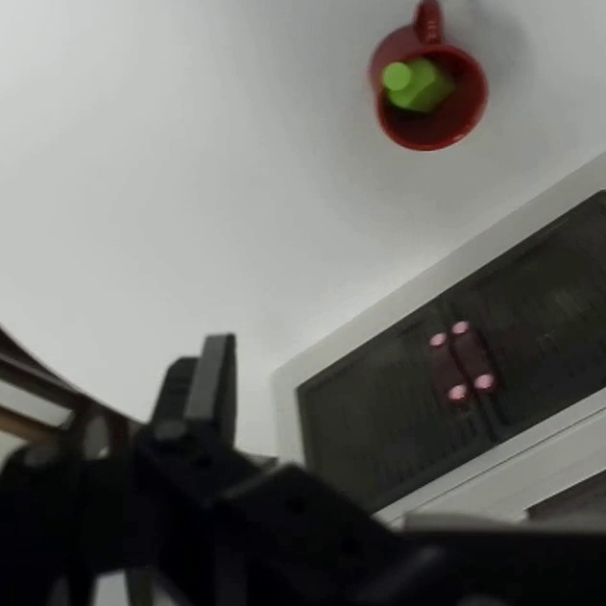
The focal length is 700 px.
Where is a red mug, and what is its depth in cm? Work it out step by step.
Pixel: (422, 131)
Opposite edges: (376, 113), (466, 52)
Size in pixels = √((466 - 376)² + (113 - 52)²) = 109 px
True size ≈ 8.6 cm
Distance = focal length · true size / size in pixels = 700 · 8.6 / 109 = 55.2 cm
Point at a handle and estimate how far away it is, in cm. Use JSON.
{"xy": [426, 25], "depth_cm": 58.8}
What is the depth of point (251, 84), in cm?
65.6
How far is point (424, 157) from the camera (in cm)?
71.3
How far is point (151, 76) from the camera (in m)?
0.65
